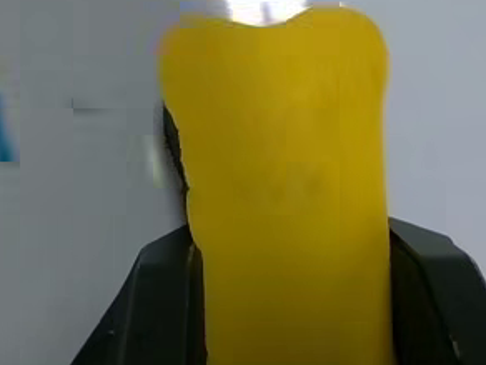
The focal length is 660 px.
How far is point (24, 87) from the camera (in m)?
0.12
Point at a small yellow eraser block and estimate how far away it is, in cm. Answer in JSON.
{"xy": [275, 105], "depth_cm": 8.8}
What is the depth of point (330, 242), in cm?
8.4
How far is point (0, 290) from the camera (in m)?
0.12
